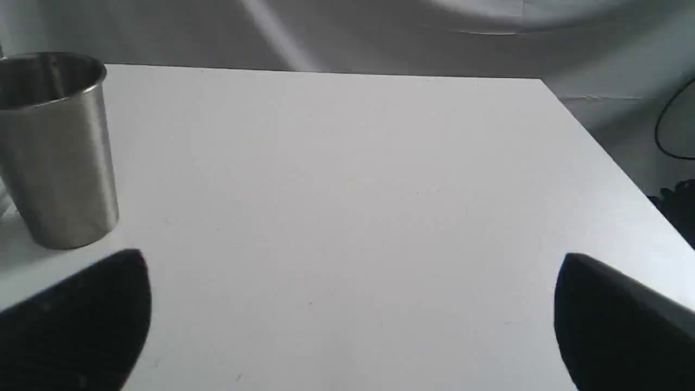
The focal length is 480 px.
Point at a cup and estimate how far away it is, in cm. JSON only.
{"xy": [56, 170], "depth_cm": 29.0}
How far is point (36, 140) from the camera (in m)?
0.274
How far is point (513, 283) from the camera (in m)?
0.339
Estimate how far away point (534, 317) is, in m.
0.314
